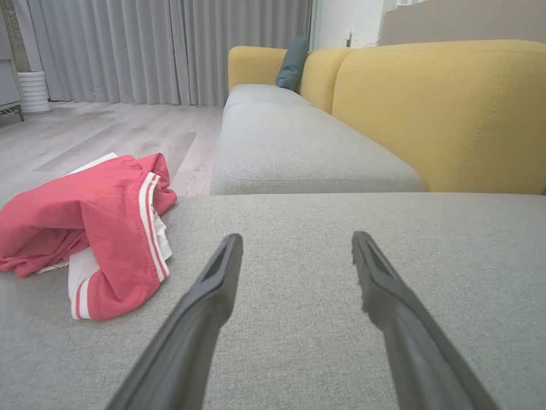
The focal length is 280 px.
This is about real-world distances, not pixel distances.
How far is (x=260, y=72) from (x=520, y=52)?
7.786 ft

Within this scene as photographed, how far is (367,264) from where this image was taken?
8.4 centimetres

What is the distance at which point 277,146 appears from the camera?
780 mm

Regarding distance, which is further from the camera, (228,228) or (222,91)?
(222,91)

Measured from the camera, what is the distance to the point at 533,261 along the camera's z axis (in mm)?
311

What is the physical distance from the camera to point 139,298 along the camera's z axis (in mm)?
251

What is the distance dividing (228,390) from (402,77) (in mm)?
1028

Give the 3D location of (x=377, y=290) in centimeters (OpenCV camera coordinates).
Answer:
(3.0, 2.4, 7.6)

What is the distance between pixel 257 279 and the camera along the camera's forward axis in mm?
283

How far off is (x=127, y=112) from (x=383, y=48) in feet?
8.83

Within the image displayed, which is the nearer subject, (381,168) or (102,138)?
(381,168)

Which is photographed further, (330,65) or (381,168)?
(330,65)

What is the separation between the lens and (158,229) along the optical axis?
330 millimetres

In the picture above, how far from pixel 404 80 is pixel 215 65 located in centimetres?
307.0

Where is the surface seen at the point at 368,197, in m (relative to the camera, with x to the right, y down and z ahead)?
(0.169, -0.014, 0.482)

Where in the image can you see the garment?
(86, 233)

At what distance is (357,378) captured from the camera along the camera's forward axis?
0.644ft

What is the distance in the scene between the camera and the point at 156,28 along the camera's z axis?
3.23 metres
